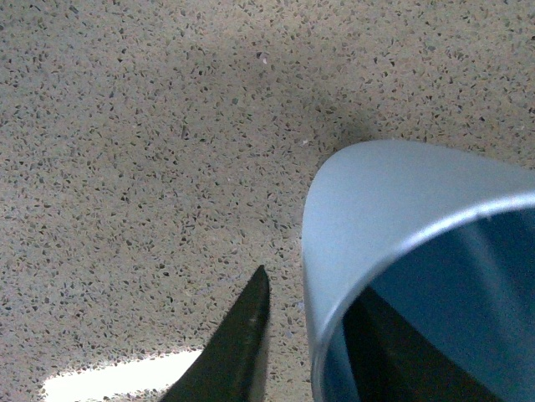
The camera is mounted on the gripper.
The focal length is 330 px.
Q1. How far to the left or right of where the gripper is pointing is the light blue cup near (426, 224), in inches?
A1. 0.9 right

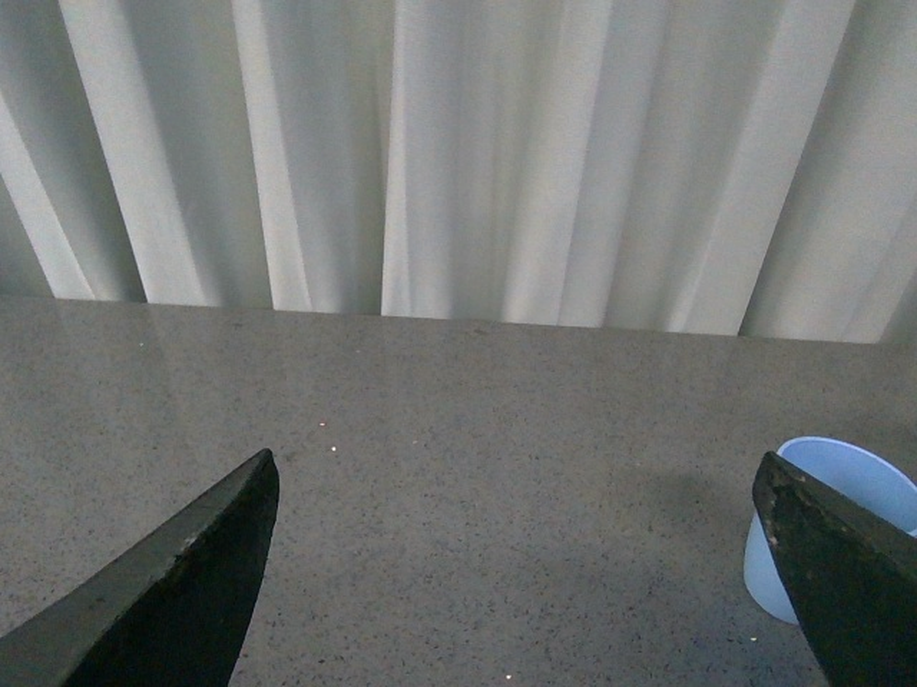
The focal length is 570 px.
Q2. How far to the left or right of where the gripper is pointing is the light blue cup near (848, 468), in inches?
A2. 9.3 right

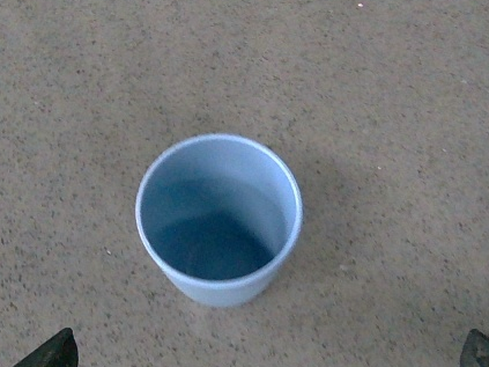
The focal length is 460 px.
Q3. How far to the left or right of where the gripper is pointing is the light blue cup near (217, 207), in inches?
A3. 0.4 left

